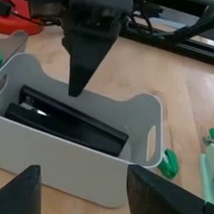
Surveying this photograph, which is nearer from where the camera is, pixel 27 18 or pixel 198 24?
pixel 27 18

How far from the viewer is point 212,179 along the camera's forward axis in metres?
0.40

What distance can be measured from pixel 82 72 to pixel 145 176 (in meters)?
0.26

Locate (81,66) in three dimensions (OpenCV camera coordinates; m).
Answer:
(-0.031, -0.046, 0.338)

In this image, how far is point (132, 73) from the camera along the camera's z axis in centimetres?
60.4

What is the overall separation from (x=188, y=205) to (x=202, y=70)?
67.8 cm

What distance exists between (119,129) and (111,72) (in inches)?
7.39

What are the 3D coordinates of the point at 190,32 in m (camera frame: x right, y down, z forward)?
(0.190, -0.173, 0.737)

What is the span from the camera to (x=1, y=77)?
1.097ft

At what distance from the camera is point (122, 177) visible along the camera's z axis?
0.955ft

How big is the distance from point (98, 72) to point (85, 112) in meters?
0.17

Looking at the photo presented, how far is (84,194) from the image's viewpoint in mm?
316

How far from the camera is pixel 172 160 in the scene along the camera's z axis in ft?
1.33

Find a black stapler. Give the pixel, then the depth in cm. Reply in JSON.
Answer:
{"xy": [67, 124], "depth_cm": 36.6}

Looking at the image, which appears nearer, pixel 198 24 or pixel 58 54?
pixel 58 54

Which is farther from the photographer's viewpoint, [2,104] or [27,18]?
[27,18]

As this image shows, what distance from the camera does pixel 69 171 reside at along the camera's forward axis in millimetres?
296

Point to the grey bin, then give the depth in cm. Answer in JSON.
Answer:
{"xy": [72, 153], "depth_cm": 27.9}

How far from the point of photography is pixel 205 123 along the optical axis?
0.54m
